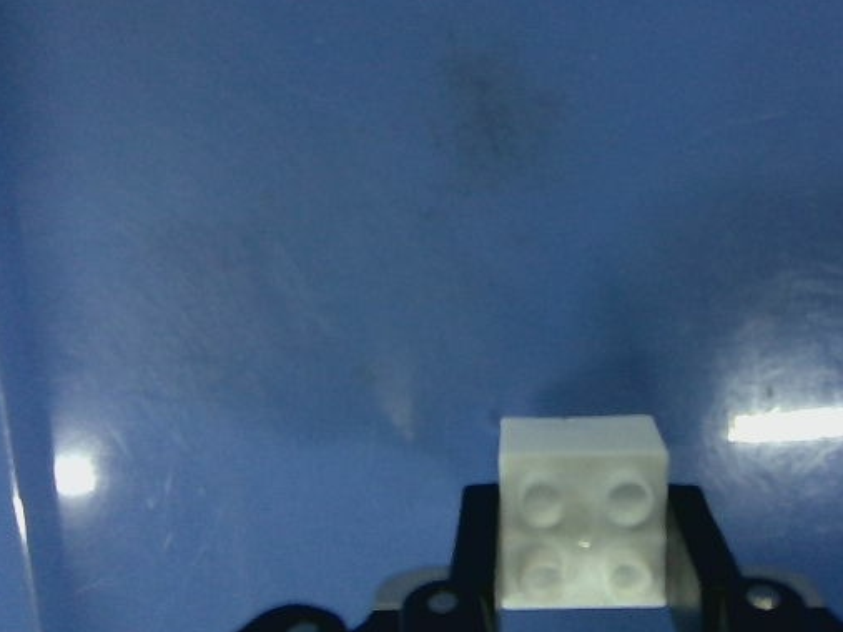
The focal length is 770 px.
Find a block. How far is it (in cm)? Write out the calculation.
Location: (582, 479)
Opposite edges: (582, 418), (582, 607)
Size in the image = 607 - 418 = 189 px
Physical size ~ 3.7 cm
Depth = focal length * physical size / size in the image = 770 * 3.7 / 189 = 15.1 cm
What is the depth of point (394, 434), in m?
0.17
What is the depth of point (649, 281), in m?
0.17
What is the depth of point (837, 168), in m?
0.17
